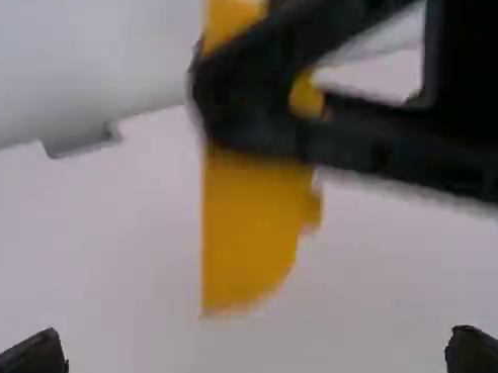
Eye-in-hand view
Question: Distance, please: fingertips to the yellow block. (in centimetres)
Answer: roughly 4.0cm

